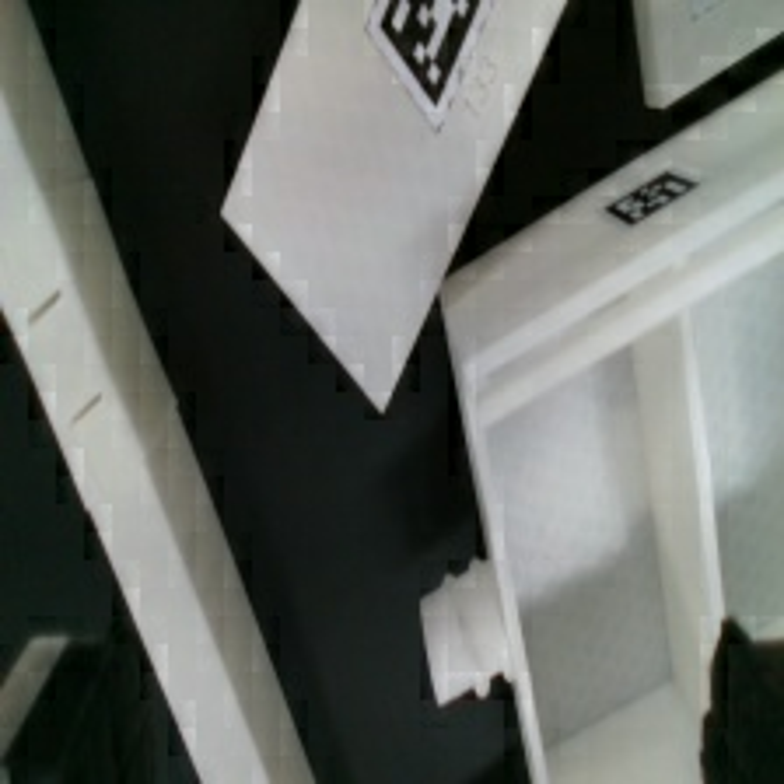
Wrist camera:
1. Give a pixel on the little round stub, and its distance along the optical axis in mm. Answer none if you can't see it.
<467, 642>, 178 mm
